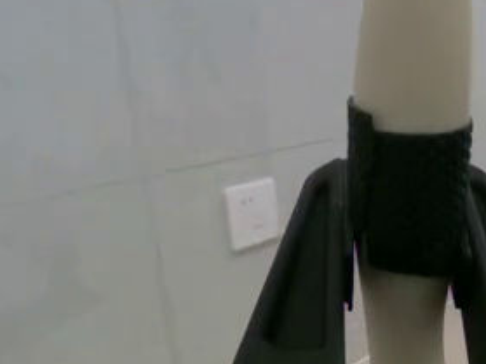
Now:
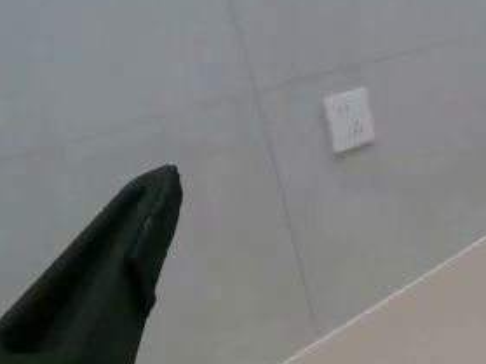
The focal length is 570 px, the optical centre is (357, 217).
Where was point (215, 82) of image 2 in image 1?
[102, 157]
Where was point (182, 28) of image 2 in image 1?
[65, 91]
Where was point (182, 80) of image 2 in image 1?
[58, 153]
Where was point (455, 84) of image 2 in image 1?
hidden
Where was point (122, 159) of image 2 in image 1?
out of view
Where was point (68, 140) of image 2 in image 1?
out of view
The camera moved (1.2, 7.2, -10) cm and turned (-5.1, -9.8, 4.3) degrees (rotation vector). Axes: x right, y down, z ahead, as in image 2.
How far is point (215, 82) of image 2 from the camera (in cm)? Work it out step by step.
In image 1: (102, 157)
Lens distortion: small
With the camera's turn undone = (102, 157) rotated by (5.1, 9.8, -4.3) degrees = (204, 125)
Disparity in y = 125 - 82 = 43 px
Pixels from centre = 125 - 217 = -92 px
Depth = (focal length · move down - pixels from centre · move ahead) / disparity = (570 · 7.2 - (-92) · (-10)) / 43 = (4104 - 920) / 43 = 3184 / 43 = 74.0 cm
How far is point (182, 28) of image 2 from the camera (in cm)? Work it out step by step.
In image 1: (65, 91)
Lens distortion: small
With the camera's turn undone = (65, 91) rotated by (5.1, 9.8, -4.3) degrees = (165, 65)
Disparity in y = 65 - 28 = 37 px
Pixels from centre = 65 - 217 = -152 px
Depth = (focal length · move down - pixels from centre · move ahead) / disparity = (570 · 7.2 - (-152) · (-10)) / 37 = (4104 - 1520) / 37 = 2584 / 37 = 69.8 cm
